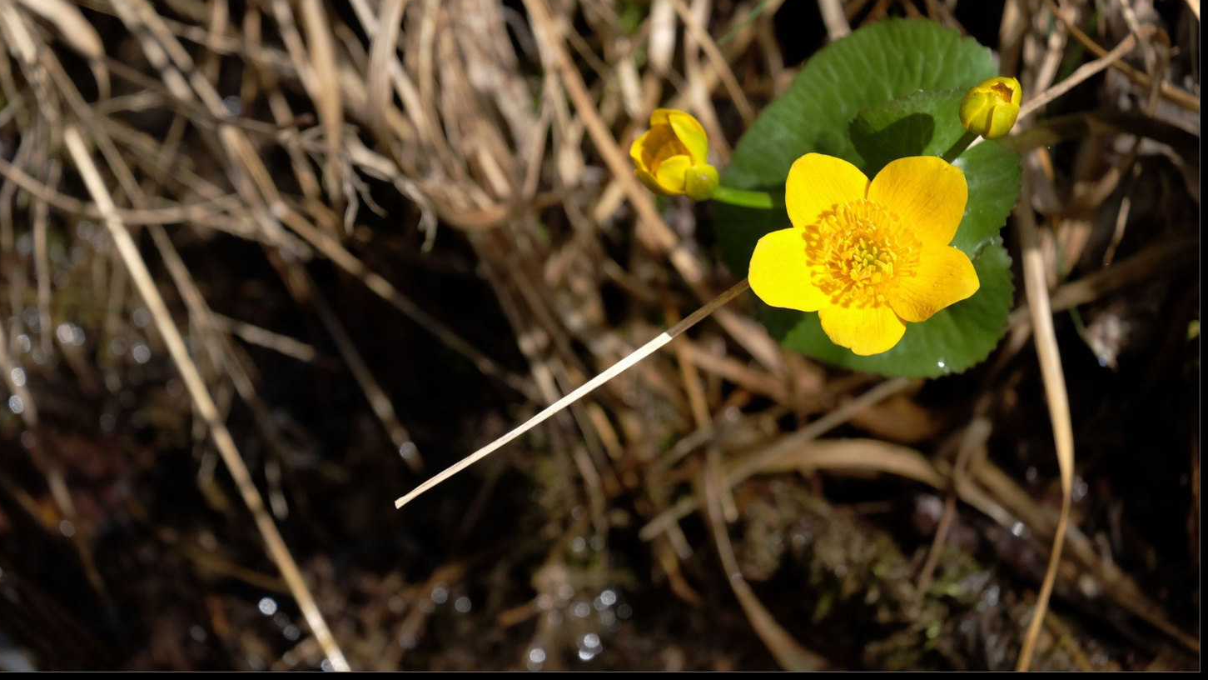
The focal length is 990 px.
1. How far do you reckon the flower center seen at x=860, y=252 is from the green leaf seen at x=871, y=133?
Approximately 0.9 inches.
2. open gripper how much for the green leaf seen at x=871, y=133?
That'd be about 2.3 inches.
3. need width of the yellow flower bud seen at x=675, y=156
0.5 inches, roughly.
4. How about the flower center, does it exceed 0.35 inches across? Write 1 for yes and 0 for no.
1
5. What is the distance between the camera and the broken reed piece seen at x=584, y=391?
About 6.3 inches from the camera.
6. How much does the broken reed piece seen at x=584, y=391 measure along its longest side?
Estimated 2.6 inches.
